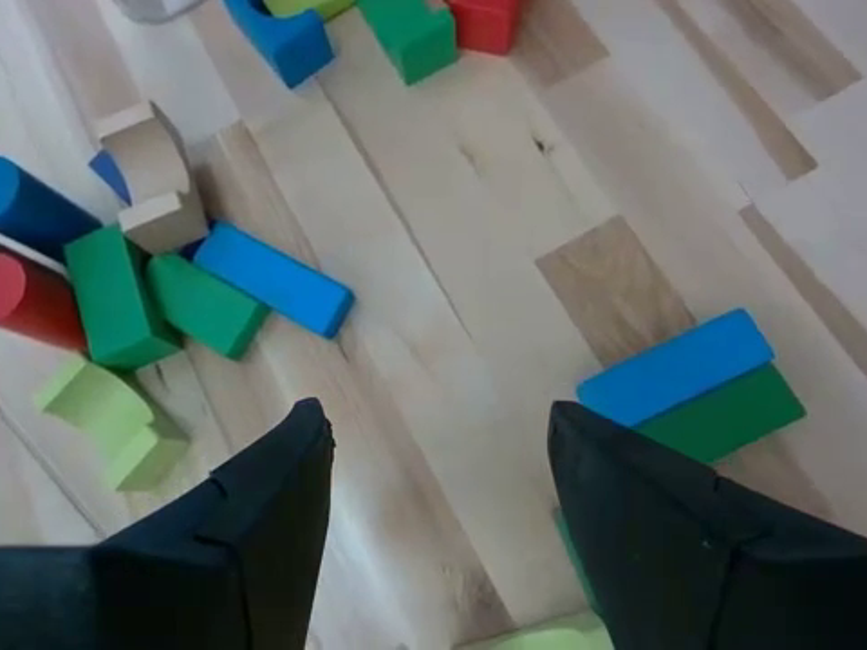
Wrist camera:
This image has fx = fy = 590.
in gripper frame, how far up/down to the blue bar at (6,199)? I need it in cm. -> Up 2.4 cm
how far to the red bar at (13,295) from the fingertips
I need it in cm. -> 20.8 cm
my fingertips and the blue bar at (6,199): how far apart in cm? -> 23.0 cm
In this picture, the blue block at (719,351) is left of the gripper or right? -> Right
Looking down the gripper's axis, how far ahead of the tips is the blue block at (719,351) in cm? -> 12.5 cm
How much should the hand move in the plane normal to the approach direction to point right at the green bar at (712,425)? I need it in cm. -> Right 12.0 cm, down 5.9 cm
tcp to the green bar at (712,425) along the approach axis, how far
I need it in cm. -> 11.0 cm
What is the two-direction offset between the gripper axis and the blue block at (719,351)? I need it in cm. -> Right 12.6 cm, down 3.4 cm
